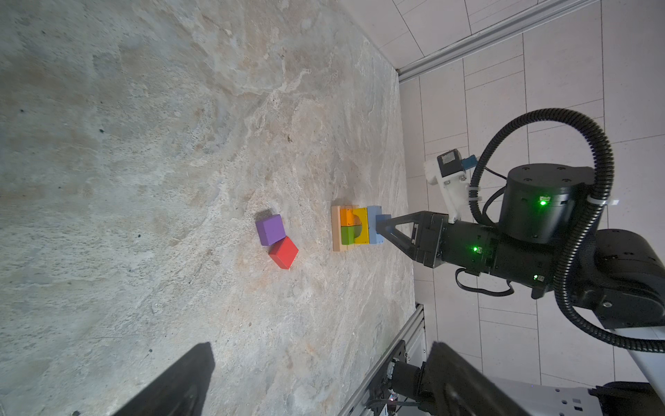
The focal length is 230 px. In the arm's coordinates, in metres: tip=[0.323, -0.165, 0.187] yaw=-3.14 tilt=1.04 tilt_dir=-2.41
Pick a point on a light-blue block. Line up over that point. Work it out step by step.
Light-blue block: at (374, 231)
Going straight down, the gripper lands at: (157, 304)
Gap right in the picture: about 0.283 m
Gap up in the picture: about 0.078 m
Picture right, in the arm's axes = (cos(yaw), sin(yaw)) = (cos(-3.14), sin(-3.14)) = (-1.000, -0.002)
Picture up, in the arm's axes = (-sin(yaw), cos(yaw)) = (0.002, -1.000)
Move = gap right * picture right + gap up * picture up = 0.283 * (-1.000, -0.002) + 0.078 * (0.002, -1.000) = (-0.283, -0.079) m
Goal = tip + move = (0.323, -0.165) + (-0.283, -0.079) = (0.040, -0.244) m
Length of the move = sqrt((-0.283)^2 + (-0.079)^2) = 0.294 m
Lined up already (within 0.02 m)? 0.294 >= 0.02, so no
